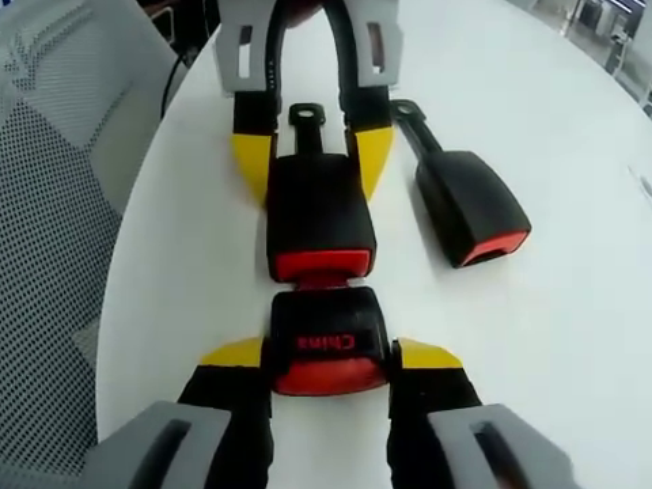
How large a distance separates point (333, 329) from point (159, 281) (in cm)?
10.2

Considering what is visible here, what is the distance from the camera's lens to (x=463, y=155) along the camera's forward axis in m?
0.17

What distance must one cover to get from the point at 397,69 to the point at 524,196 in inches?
6.11

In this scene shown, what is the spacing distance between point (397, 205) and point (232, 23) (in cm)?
14.4

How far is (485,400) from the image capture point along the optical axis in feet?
0.40

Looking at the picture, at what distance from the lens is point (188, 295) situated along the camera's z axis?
0.14 m

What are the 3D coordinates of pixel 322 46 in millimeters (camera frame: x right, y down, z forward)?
(-3, -247, 301)

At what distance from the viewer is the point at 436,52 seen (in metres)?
0.31

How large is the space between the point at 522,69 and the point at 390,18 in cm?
37.6

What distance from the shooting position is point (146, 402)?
10.9 centimetres

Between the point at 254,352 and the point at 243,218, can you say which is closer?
the point at 254,352

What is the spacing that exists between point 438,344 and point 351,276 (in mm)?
60

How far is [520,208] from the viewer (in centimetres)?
14.4

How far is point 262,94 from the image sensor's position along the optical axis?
4.94 inches

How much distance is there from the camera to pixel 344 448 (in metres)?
0.11

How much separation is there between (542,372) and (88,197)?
1.369 feet

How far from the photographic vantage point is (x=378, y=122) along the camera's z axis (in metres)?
0.14

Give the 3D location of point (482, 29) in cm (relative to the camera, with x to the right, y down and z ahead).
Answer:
(32.0, -42.0, 39.1)

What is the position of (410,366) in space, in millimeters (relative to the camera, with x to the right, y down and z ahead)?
(29, 42, 90)

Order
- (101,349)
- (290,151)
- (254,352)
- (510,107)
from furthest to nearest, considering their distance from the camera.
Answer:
(510,107) → (290,151) → (101,349) → (254,352)

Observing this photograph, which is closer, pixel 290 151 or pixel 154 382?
pixel 154 382

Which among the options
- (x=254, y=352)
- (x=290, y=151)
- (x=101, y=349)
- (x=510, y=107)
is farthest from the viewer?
(x=510, y=107)

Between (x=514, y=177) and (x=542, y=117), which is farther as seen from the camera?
(x=542, y=117)
